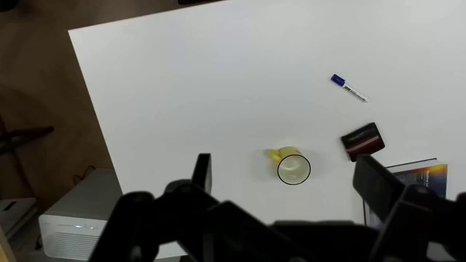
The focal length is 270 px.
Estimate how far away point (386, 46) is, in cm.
74.6
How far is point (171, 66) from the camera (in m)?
0.76
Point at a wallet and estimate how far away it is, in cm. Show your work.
Position in the image: (363, 142)
Edge pixels: (345, 150), (380, 134)
Span in pixels = √((380 − 345)² + (150 − 134)²) = 38 px
True span ≈ 11.1 cm
Distance = focal length × true span / span in pixels = 270 × 11.1 / 38 = 78.9 cm
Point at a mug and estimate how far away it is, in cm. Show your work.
Position in the image: (293, 165)
Edge pixels: (283, 147), (300, 183)
Span in pixels = √((300 − 283)² + (183 − 147)²) = 40 px
True span ≈ 11.6 cm
Distance = focal length × true span / span in pixels = 270 × 11.6 / 40 = 78.3 cm
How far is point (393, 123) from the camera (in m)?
0.81
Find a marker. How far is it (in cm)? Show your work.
Position in the image: (337, 79)
Edge pixels: (332, 76), (368, 100)
Span in pixels = √((368 − 332)² + (100 − 76)²) = 43 px
True span ≈ 13.0 cm
Distance = focal length × true span / span in pixels = 270 × 13.0 / 43 = 81.6 cm
